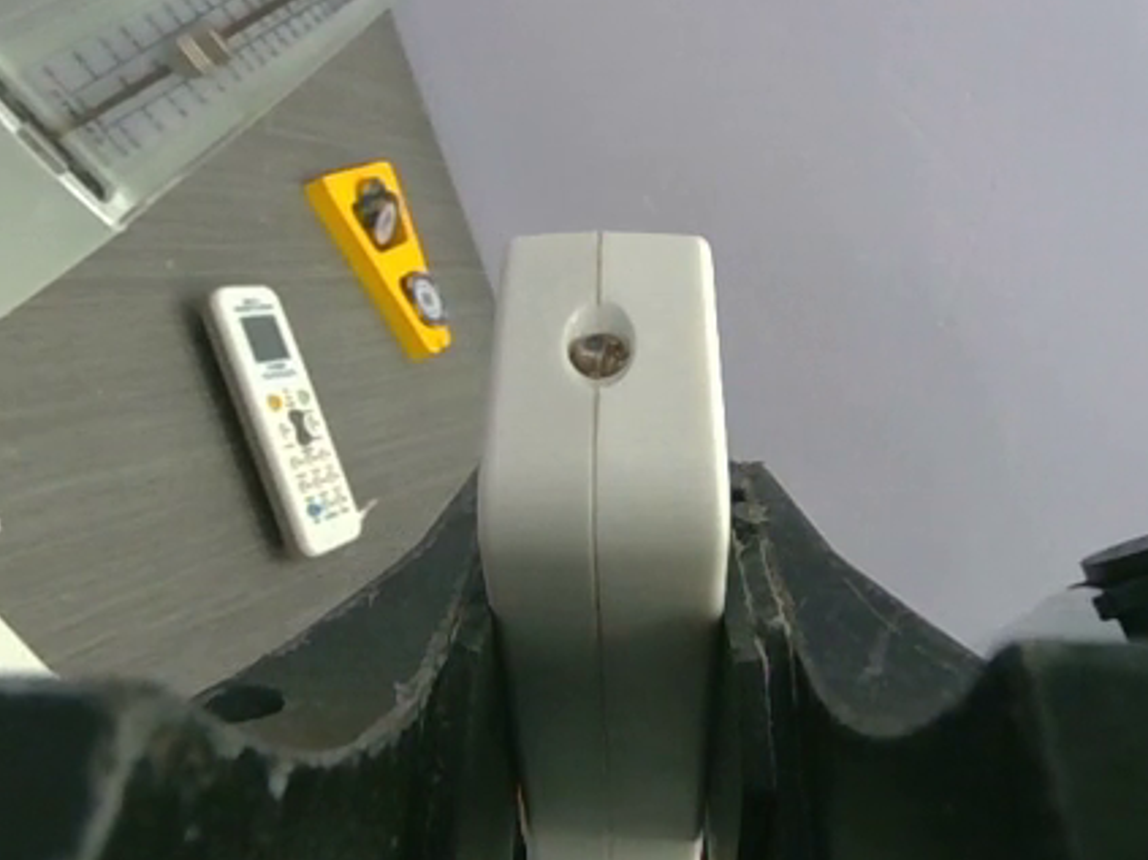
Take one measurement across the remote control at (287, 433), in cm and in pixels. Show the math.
Real size ≈ 12.8 cm
Opposite edges: (235, 289), (330, 549)
Size in pixels = √((330 − 235)² + (549 − 289)²) = 277 px
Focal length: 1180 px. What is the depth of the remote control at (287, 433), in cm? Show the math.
Distance = focal length × real size / size in pixels = 1180 × 12.8 / 277 = 54.5 cm
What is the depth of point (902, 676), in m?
0.078
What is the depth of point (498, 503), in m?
0.095
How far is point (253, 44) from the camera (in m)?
0.391
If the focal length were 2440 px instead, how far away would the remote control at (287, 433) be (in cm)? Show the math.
Distance = focal length × real size / size in pixels = 2440 × 12.8 / 277 = 112.8 cm
